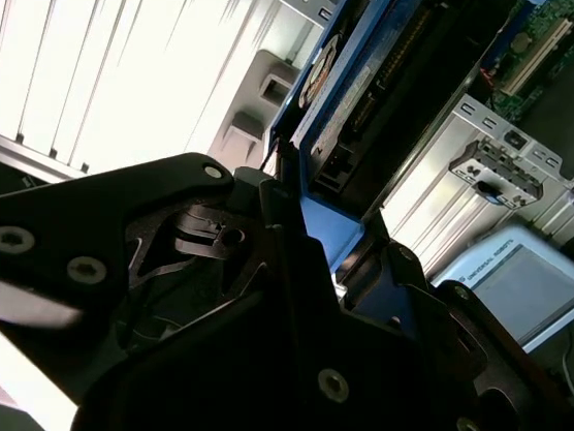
the depth at pixel (x=230, y=111), in mm? -> 475
the depth at pixel (x=422, y=351), in mm? -> 82
the depth at pixel (x=231, y=253), in mm? -> 112
